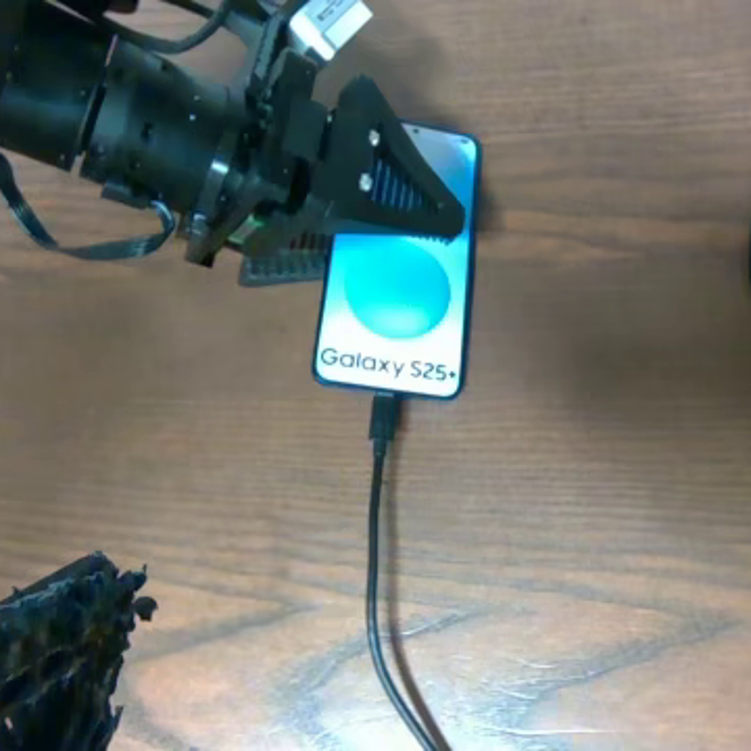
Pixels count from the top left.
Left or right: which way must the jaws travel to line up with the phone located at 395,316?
left
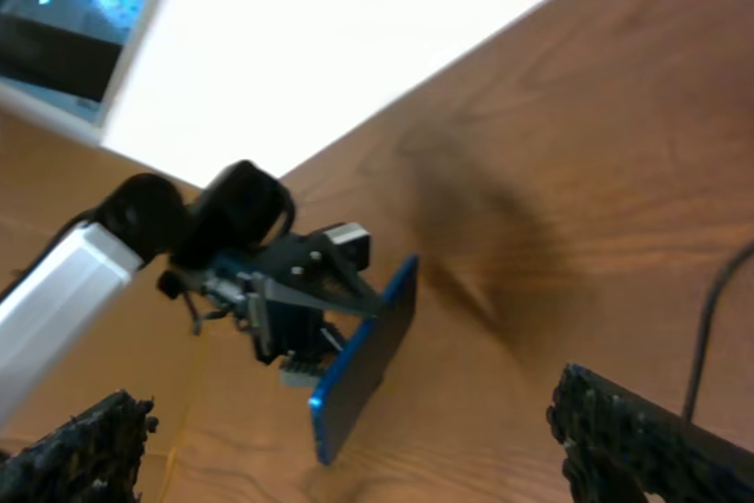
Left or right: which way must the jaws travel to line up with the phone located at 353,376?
right
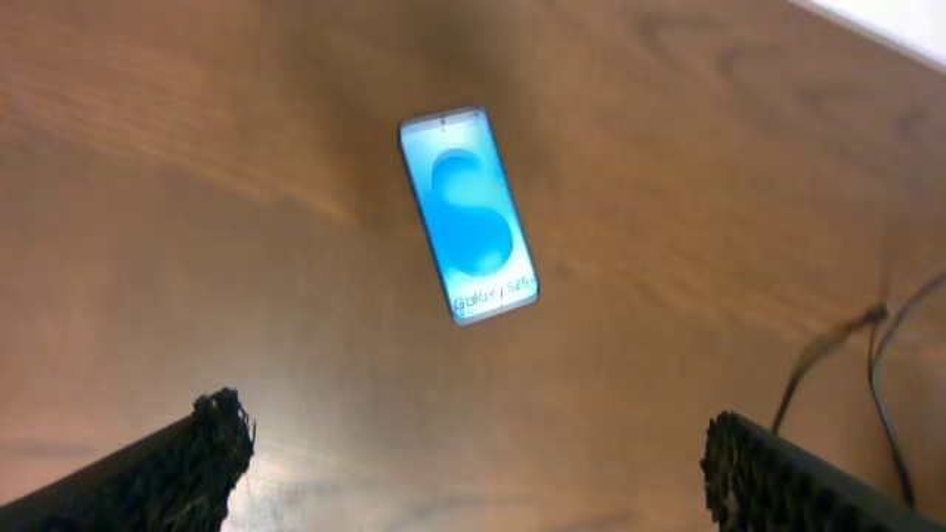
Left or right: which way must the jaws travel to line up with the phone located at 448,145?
left
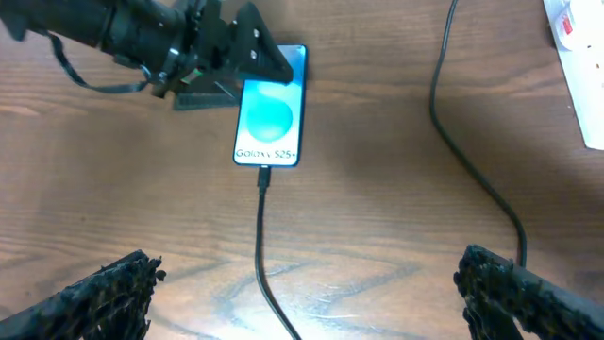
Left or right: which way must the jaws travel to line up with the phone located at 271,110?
left
